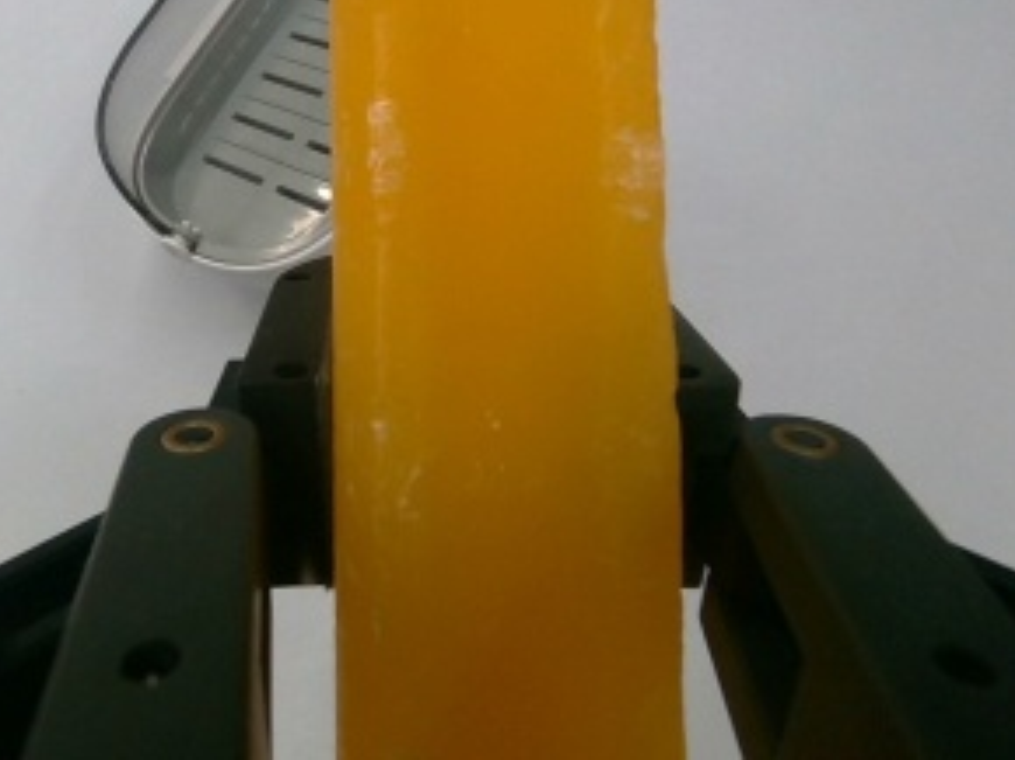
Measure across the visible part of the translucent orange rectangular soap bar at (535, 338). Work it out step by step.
True span ~ 3.4 cm
Endpoints: (337, 342), (669, 336)
Span in the image = sqrt((669 - 337)**2 + (342 - 336)**2) = 332 px
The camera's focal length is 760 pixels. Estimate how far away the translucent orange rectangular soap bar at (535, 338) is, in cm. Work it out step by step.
Distance = focal length * true span / span in the image = 760 * 3.4 / 332 = 7.8 cm
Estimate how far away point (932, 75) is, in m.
0.248
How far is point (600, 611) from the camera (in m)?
0.073
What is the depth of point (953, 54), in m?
0.249
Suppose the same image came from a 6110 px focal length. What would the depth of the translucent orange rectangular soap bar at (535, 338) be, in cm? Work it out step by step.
Distance = focal length * true span / span in the image = 6110 * 3.4 / 332 = 62.6 cm
